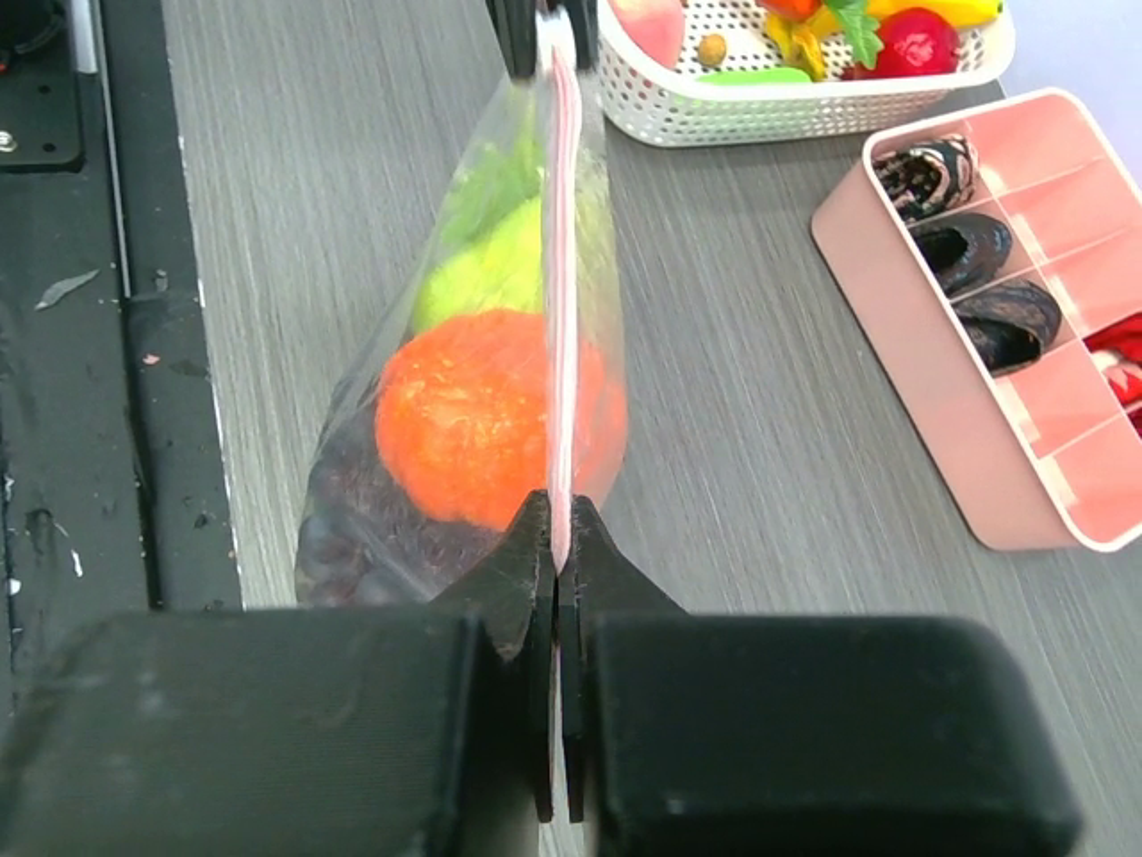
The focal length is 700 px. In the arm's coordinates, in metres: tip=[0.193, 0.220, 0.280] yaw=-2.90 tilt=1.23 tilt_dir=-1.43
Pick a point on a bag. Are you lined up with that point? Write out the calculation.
Bag: pixel (482, 400)
Going straight down, the gripper lands at: (437, 611)
Error right in the image: about -0.011 m (measured parallel to the ground, though from here the point appears right of the landing spot)
Error up in the image: about 0.044 m
Image right, in the arm's axes = (cos(yaw), sin(yaw)) = (cos(-2.90), sin(-2.90)) = (-0.971, -0.239)
Image up, in the arm's axes = (-sin(yaw), cos(yaw)) = (0.239, -0.971)
Move = error right * image right + error up * image up = -0.011 * (-0.971, -0.239) + 0.044 * (0.239, -0.971) = (0.021, -0.040) m
Goal = tip + move = (0.193, 0.220) + (0.021, -0.040) = (0.214, 0.180) m
Length of the move = sqrt(0.021^2 + (-0.040)^2) = 0.045 m
Lined up (within 0.02 m)? 0.045 >= 0.02, so no
